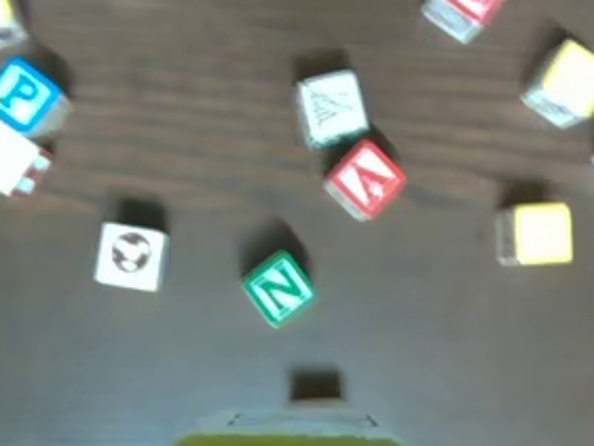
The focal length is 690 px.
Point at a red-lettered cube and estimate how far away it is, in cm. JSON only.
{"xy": [364, 182], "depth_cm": 35.8}
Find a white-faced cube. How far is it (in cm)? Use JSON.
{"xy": [330, 108], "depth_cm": 35.6}
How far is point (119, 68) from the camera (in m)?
0.380
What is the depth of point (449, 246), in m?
0.393
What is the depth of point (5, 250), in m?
0.378
